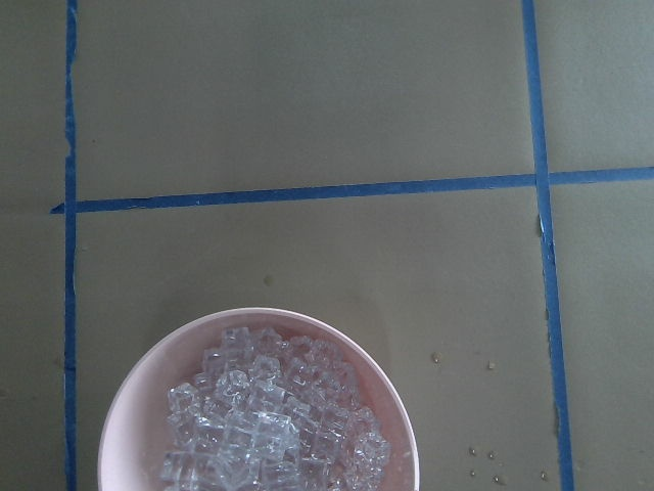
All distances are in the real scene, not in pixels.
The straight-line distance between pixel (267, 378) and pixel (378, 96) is 249mm.
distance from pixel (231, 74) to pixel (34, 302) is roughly 263mm
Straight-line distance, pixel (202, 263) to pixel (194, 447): 145mm.
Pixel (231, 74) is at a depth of 415mm.
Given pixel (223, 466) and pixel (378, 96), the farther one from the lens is pixel (378, 96).
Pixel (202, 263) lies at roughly 405mm from the camera.
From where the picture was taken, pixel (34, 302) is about 411mm away.
